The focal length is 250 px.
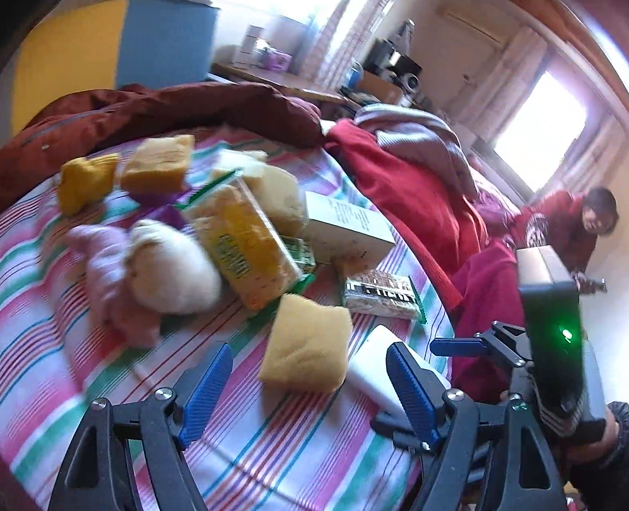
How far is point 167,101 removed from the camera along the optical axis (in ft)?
0.862

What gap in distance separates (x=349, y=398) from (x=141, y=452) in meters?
0.155

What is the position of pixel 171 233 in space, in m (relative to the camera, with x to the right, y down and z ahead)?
(-0.083, -0.015, 0.126)

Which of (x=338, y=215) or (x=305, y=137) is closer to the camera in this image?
(x=338, y=215)

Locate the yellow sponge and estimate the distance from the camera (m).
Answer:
[306,345], 0.145 m

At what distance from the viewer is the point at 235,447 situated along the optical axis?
0.112 meters

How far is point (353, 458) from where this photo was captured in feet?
0.431

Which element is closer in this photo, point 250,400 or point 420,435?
point 420,435

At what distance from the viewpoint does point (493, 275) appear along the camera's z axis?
0.281 metres

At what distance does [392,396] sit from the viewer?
15.3cm

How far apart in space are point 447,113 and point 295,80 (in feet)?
5.350

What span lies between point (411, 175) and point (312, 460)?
0.427 m

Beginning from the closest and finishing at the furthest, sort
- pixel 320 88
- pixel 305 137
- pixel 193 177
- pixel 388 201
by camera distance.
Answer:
pixel 193 177, pixel 388 201, pixel 305 137, pixel 320 88

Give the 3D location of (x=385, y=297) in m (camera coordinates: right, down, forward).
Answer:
(0.070, 0.040, 0.233)

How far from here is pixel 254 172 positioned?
0.597 ft

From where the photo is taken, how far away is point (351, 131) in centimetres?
44.3

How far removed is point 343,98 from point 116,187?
3.863ft

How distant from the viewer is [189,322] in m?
0.157
